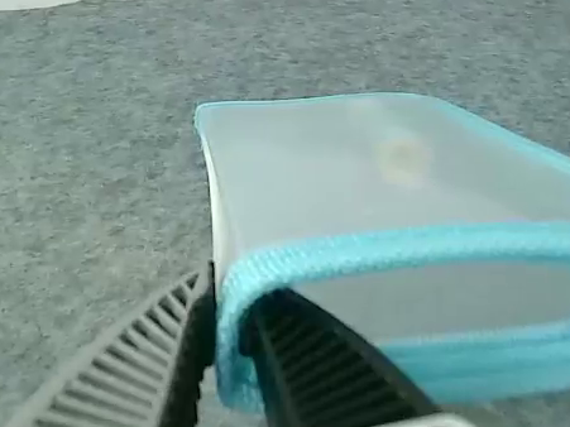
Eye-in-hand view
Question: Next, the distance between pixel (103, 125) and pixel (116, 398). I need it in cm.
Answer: 26.0 cm

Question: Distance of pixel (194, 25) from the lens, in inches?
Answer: 15.5 in

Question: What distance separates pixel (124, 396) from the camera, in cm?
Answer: 8.9 cm

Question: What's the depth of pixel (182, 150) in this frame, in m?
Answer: 0.305 m

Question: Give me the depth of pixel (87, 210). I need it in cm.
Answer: 27.9 cm

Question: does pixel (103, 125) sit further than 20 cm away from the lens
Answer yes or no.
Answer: yes

